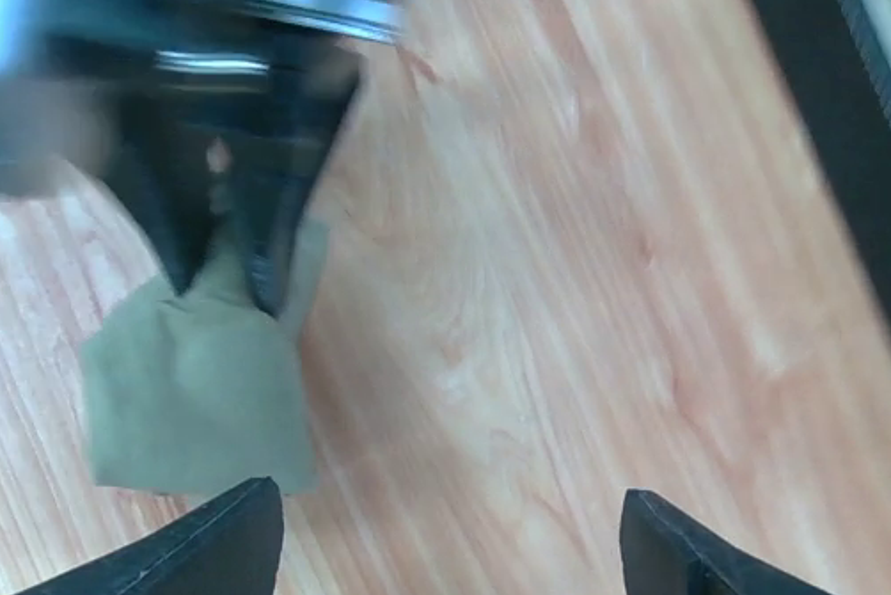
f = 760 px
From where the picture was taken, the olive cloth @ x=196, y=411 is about 202 mm away.
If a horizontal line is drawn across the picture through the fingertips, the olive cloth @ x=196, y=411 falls above it.
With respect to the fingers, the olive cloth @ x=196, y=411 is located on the left.
